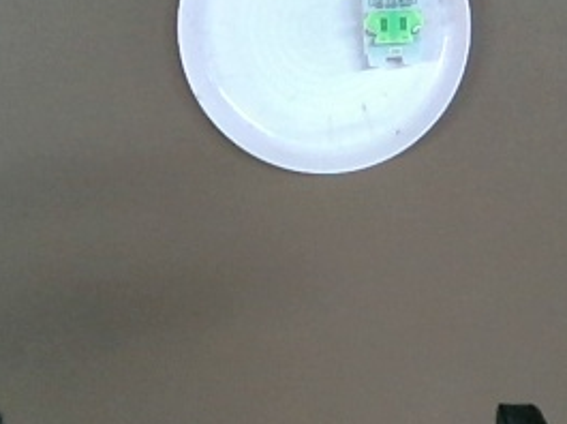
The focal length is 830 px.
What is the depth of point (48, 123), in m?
0.555
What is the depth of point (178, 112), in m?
0.551
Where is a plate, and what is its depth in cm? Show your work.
Location: (270, 5)
Opposite edges: (178, 26), (469, 26)
Span in pixels = 469 - 178 = 291 px
Actual span ≈ 18.7 cm
Depth = focal length · actual span / span in pixels = 830 · 18.7 / 291 = 53.3 cm
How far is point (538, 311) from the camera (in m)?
0.564
